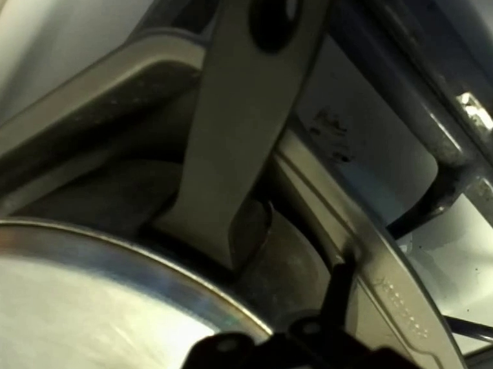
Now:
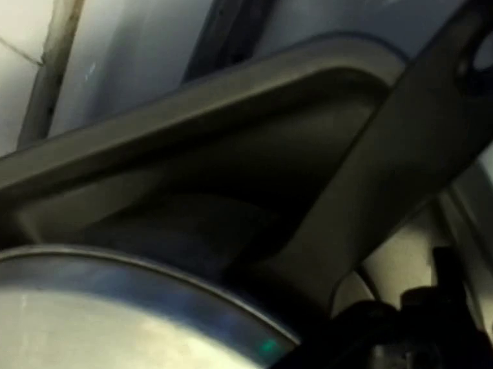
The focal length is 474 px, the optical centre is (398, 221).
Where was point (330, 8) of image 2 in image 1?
out of view
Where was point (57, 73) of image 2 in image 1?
out of view
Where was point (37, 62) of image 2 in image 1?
out of view
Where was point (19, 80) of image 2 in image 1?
out of view
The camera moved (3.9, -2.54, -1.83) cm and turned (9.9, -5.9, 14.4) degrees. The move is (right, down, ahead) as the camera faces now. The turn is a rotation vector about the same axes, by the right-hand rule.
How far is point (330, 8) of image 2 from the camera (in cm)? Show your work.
In image 1: out of view, so can't triangulate
Depth ≈ 18.8 cm
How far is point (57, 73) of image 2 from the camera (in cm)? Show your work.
In image 1: out of view, so can't triangulate
Depth ≈ 20.2 cm
